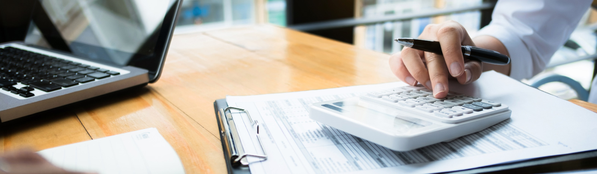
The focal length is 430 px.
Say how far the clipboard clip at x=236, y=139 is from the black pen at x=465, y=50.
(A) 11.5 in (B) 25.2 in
(A) 11.5 in
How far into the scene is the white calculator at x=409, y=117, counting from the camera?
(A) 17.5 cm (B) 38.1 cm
(B) 38.1 cm
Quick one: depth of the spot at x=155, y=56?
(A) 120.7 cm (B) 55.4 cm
(B) 55.4 cm
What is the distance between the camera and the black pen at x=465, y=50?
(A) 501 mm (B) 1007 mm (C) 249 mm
(A) 501 mm
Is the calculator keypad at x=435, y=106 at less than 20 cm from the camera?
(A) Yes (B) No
(B) No
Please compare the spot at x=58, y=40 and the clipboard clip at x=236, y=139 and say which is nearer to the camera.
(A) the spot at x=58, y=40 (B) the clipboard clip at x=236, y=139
(B) the clipboard clip at x=236, y=139
